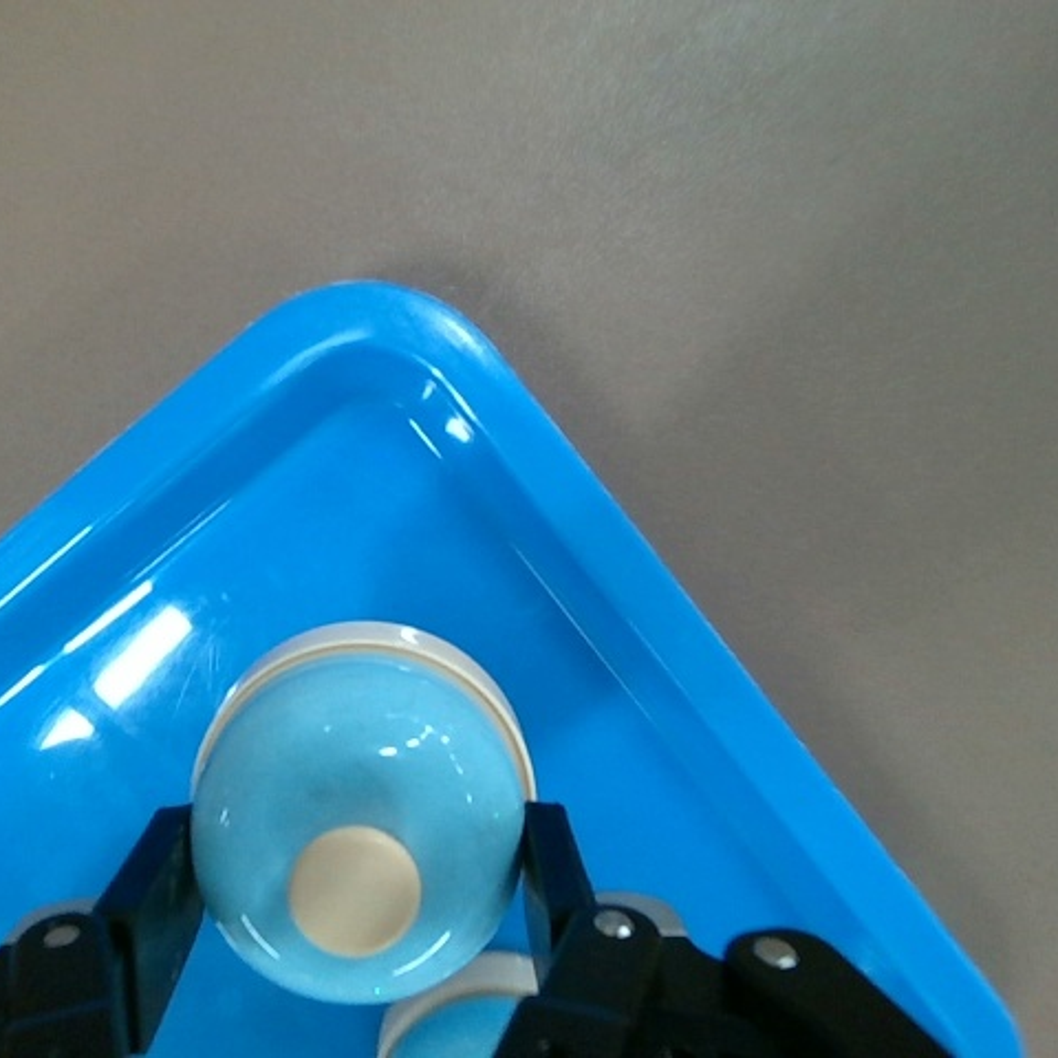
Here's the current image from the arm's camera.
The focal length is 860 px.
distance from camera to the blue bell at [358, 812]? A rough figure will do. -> Close to 13cm.
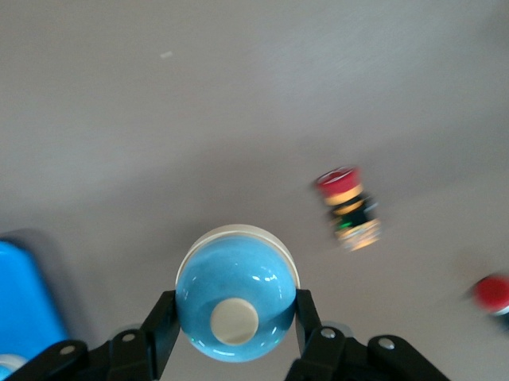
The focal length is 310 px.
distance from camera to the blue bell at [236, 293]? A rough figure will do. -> Close to 13cm.
